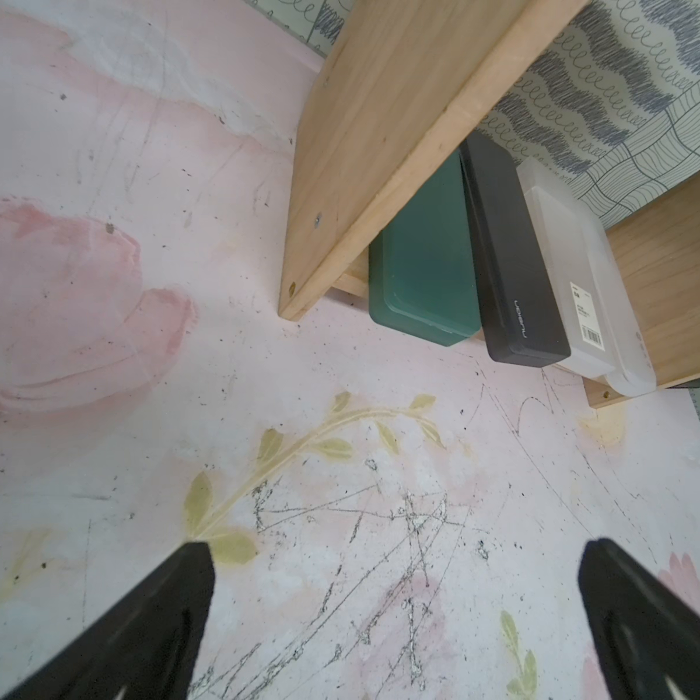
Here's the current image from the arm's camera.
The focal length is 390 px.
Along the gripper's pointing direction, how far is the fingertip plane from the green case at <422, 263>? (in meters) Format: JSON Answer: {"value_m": 0.165}
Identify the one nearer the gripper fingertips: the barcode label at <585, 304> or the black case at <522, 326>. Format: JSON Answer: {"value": "black case"}
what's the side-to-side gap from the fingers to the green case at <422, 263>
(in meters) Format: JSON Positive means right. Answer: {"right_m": 0.015}
